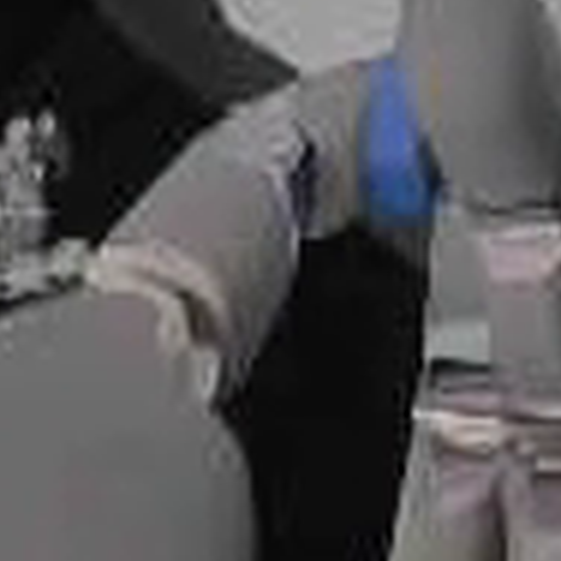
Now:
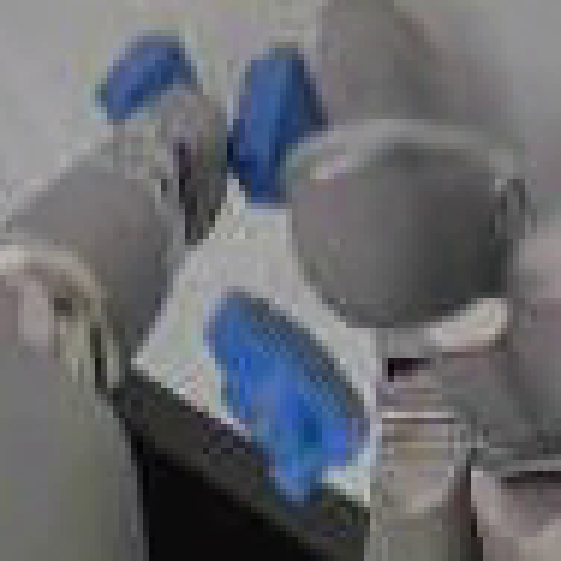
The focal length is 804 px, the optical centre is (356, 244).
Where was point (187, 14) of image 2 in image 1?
out of view
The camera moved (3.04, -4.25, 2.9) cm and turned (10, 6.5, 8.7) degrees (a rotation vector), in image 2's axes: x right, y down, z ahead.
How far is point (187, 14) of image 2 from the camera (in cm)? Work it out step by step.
Match in image 1: out of view, so can't triangulate
Depth by eye ≈ 16.0 cm
